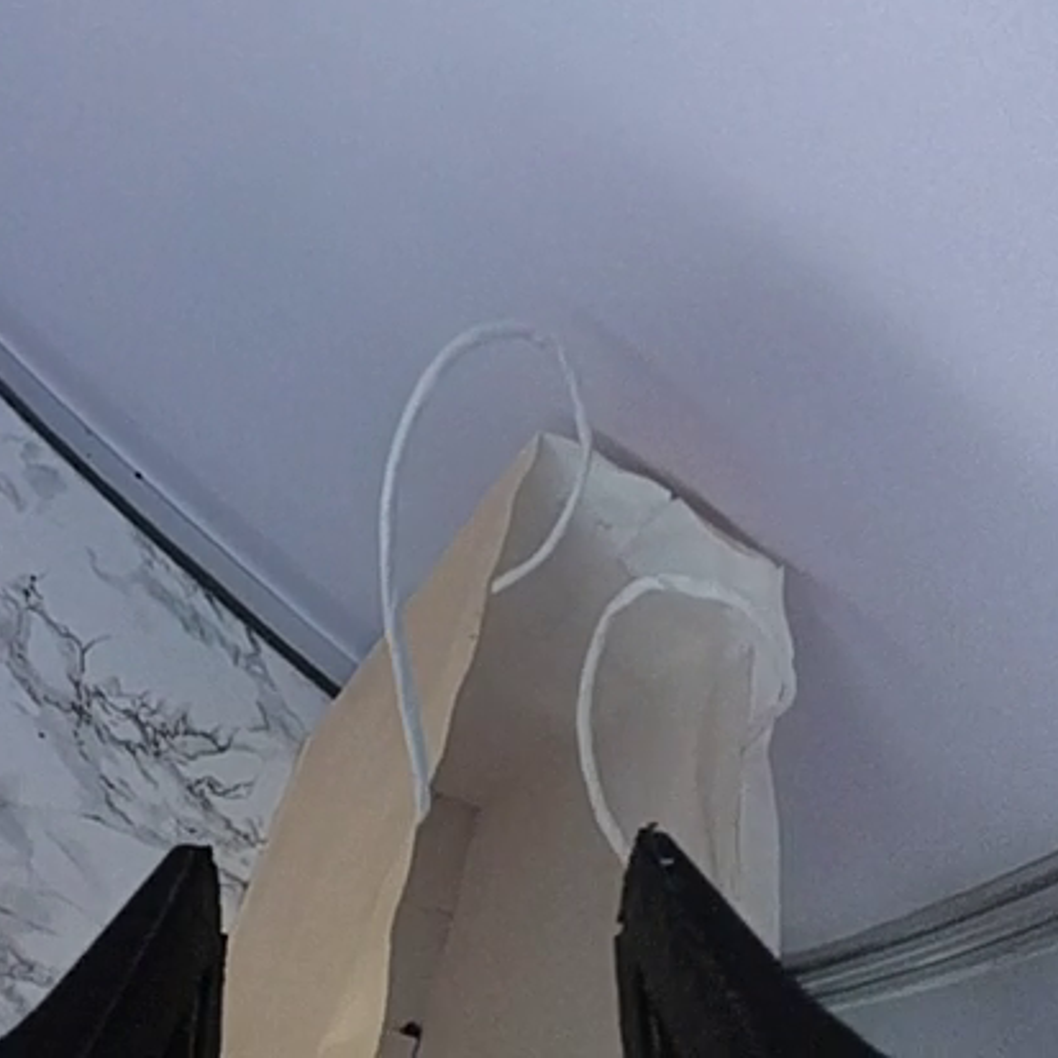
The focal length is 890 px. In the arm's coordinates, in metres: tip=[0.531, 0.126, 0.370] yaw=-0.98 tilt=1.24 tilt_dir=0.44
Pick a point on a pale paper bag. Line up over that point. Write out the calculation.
Pale paper bag: at (475, 949)
Going straight down, the gripper lands at: (116, 1034)
Offset right in the image ≈ 0.172 m
Offset up in the image ≈ 0.058 m
Image right, in the arm's axes = (cos(yaw), sin(yaw)) = (cos(-0.98), sin(-0.98)) = (0.557, -0.830)
Image up, in the arm's axes = (-sin(yaw), cos(yaw)) = (0.830, 0.557)
Move = offset right × image right + offset up × image up = 0.172 × (0.557, -0.830) + 0.058 × (0.830, 0.557) = (0.144, -0.110) m
Goal = tip + move = (0.531, 0.126) + (0.144, -0.110) = (0.675, 0.016) m
Length of the move = √(0.144² + (-0.110)²) = 0.181 m
Lined up before moving (within 0.02 m)? 0.181 ≥ 0.02, so no
